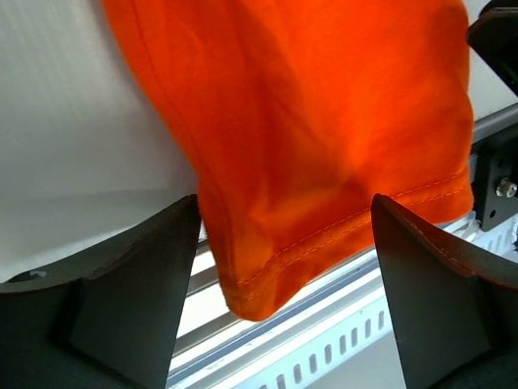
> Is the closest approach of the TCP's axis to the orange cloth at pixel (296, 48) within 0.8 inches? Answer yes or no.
no
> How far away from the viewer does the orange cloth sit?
5 inches
